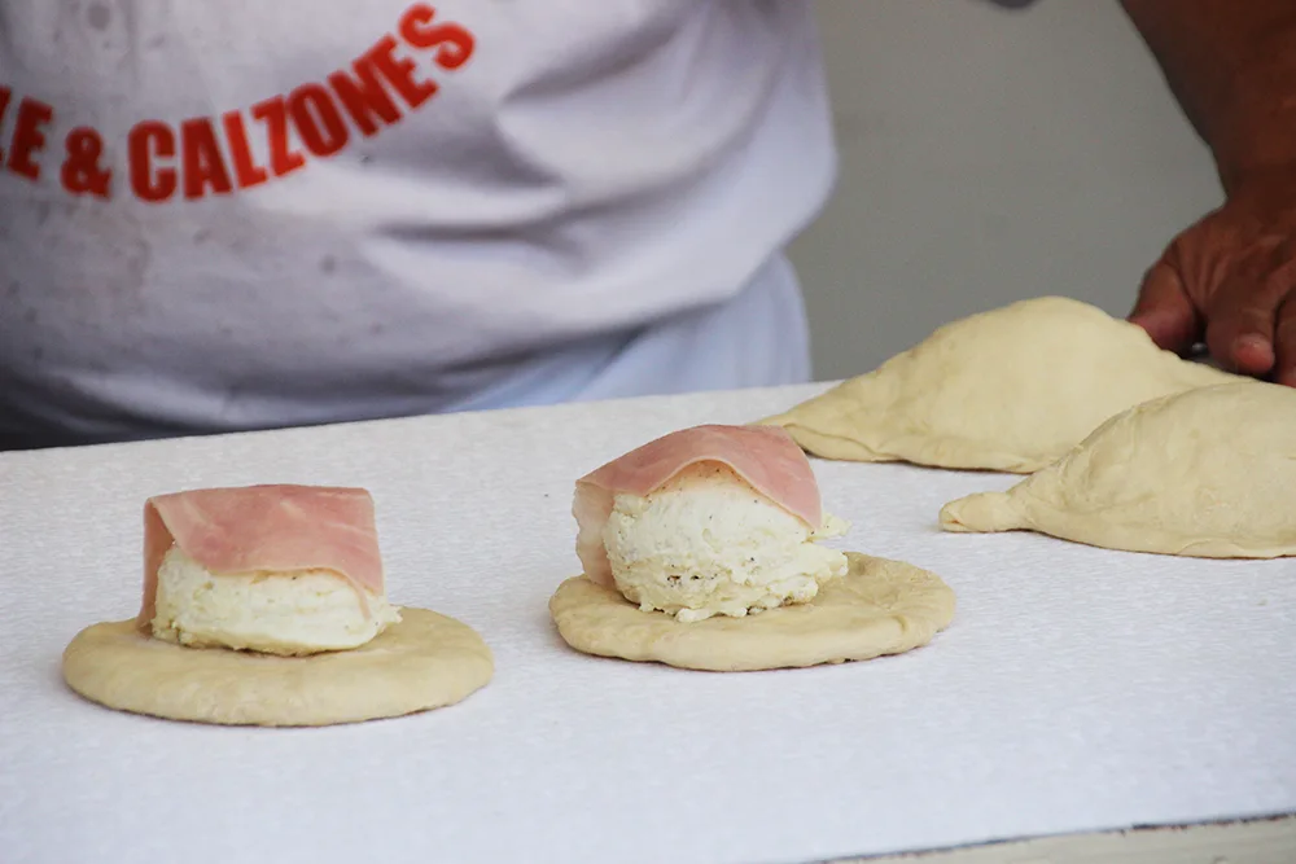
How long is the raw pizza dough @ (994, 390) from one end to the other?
20.1 centimeters

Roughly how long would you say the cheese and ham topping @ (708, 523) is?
9.0 centimeters

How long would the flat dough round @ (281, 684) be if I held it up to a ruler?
13.3 centimeters

